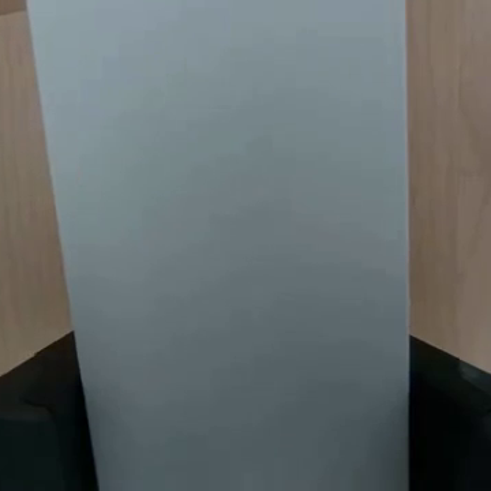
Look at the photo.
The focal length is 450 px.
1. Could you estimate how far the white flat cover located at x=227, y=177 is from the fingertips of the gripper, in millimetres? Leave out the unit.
55
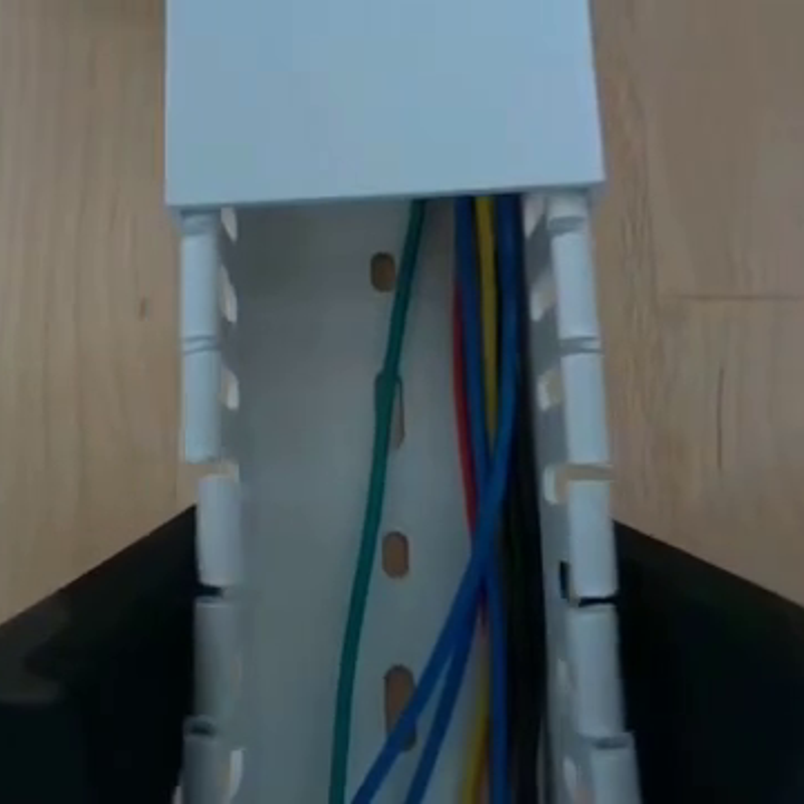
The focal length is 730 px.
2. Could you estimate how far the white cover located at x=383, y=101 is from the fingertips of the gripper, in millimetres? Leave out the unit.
61
